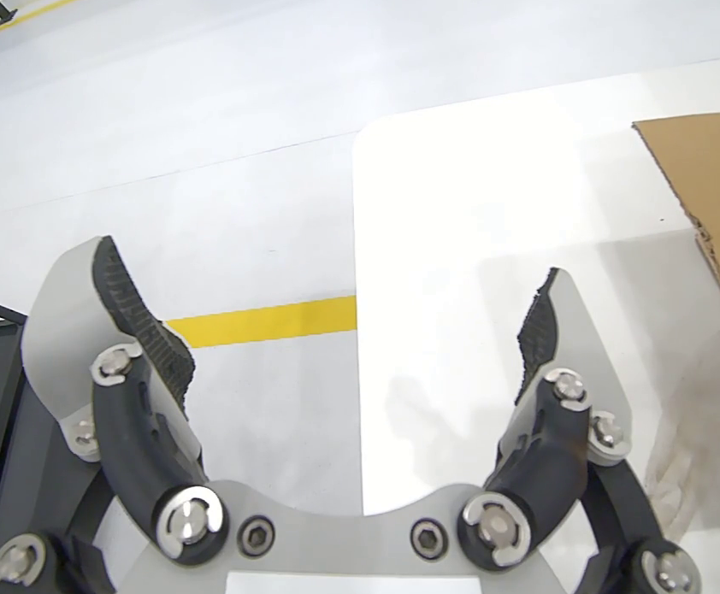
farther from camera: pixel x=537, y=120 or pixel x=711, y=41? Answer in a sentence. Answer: Ranking pixel x=537, y=120 and pixel x=711, y=41 by depth, the farther comes out as pixel x=711, y=41.
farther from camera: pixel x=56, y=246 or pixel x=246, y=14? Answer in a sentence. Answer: Ranking pixel x=56, y=246 and pixel x=246, y=14 by depth, the farther comes out as pixel x=246, y=14.
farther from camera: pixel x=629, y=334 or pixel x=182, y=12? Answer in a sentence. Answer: Ranking pixel x=629, y=334 and pixel x=182, y=12 by depth, the farther comes out as pixel x=182, y=12.
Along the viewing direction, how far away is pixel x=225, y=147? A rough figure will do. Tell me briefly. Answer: The photo places pixel x=225, y=147 at a depth of 5 feet.
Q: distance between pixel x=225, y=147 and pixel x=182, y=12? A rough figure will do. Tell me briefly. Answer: The distance from pixel x=225, y=147 to pixel x=182, y=12 is 3 feet.
